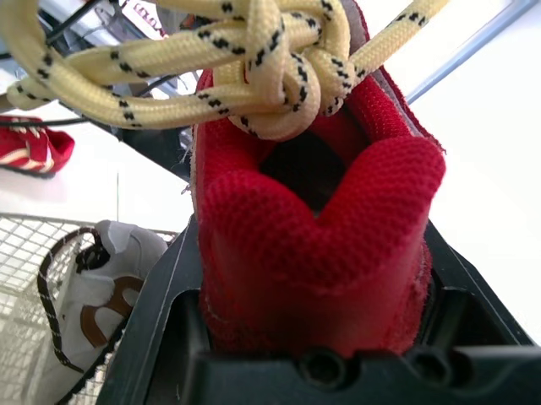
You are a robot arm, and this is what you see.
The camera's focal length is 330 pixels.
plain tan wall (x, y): plain tan wall not visible
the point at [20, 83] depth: 6 cm
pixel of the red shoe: [317, 245]
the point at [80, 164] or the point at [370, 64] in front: the point at [370, 64]
